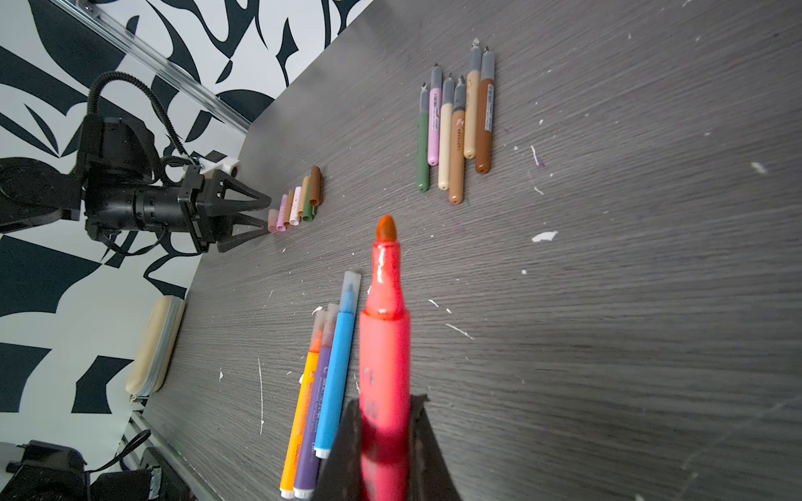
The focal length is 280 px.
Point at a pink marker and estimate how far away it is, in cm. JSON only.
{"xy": [282, 211], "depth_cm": 40.8}
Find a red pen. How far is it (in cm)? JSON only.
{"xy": [385, 315], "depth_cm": 6.7}
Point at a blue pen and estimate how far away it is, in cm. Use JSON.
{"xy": [343, 331], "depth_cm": 23.5}
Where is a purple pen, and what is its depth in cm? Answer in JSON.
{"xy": [307, 460], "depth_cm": 21.3}
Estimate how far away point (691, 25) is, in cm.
15.2
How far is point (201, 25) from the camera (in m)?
0.634
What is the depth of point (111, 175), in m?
0.349
